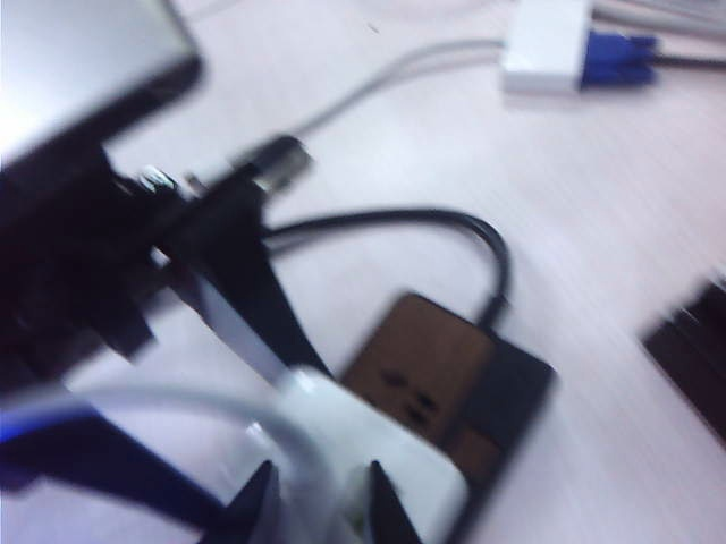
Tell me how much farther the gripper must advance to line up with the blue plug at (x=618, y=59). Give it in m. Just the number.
0.223

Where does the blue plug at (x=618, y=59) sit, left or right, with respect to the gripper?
right

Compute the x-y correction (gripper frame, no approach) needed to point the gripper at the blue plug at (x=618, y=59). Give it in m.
right by 0.132, up by 0.035

